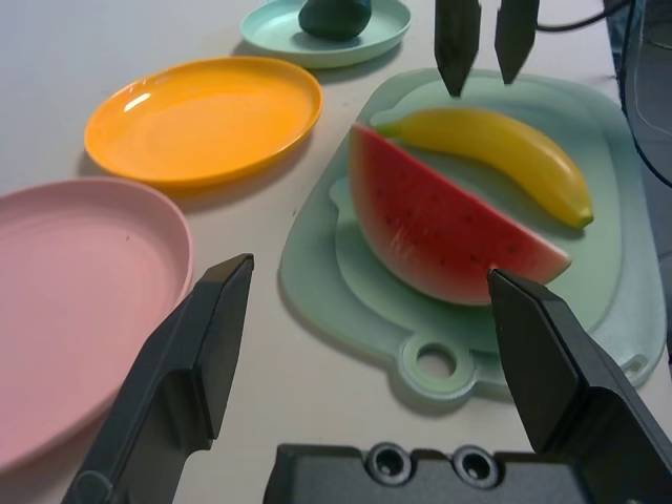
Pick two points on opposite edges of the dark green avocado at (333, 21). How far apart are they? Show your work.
Real size ≈ 8.2 cm
Endpoints: (298, 21), (368, 21)
Size in pixels = 368 − 298 = 70 px
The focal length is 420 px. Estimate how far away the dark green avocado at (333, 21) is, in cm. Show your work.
Depth = focal length × real size ÷ size in pixels = 420 × 8.2 ÷ 70 = 49.2 cm
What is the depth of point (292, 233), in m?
0.28
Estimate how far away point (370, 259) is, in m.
0.26
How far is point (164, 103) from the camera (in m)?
0.40
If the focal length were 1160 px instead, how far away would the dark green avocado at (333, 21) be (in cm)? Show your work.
Depth = focal length × real size ÷ size in pixels = 1160 × 8.2 ÷ 70 = 135.9 cm
